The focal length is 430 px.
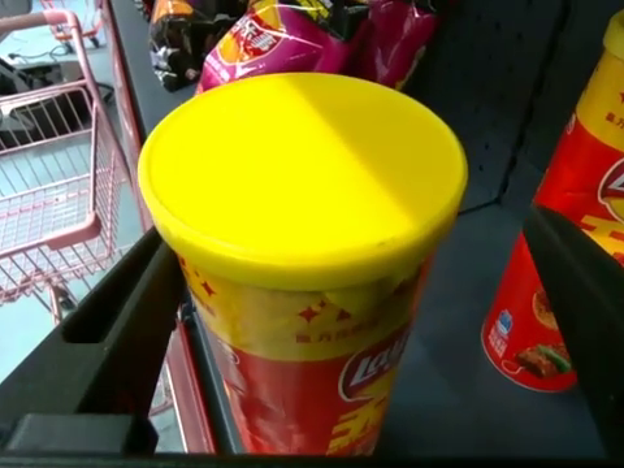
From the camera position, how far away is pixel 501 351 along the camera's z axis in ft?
0.869

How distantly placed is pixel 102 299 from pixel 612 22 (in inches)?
7.35

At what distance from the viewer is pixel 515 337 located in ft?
0.808

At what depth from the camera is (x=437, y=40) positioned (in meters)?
0.405

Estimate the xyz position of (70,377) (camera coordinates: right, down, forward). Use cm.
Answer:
(-4.0, 2.4, 7.2)

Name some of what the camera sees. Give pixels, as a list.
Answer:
- pink wire cart (3, 196)
- can (302, 182)

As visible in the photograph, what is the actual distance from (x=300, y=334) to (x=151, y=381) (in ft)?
0.119

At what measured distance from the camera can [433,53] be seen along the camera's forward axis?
416 mm

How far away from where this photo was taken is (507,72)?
339 millimetres

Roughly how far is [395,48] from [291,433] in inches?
13.78

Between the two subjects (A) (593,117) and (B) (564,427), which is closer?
(A) (593,117)

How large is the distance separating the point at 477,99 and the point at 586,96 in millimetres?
233

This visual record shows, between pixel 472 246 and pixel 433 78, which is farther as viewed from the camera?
pixel 433 78

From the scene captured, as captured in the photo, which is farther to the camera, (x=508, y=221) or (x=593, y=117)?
(x=508, y=221)

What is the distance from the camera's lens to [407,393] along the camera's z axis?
268 millimetres

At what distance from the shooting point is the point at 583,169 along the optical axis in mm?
168

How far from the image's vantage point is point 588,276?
0.091m

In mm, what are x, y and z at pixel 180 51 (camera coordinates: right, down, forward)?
(-174, -242, 567)
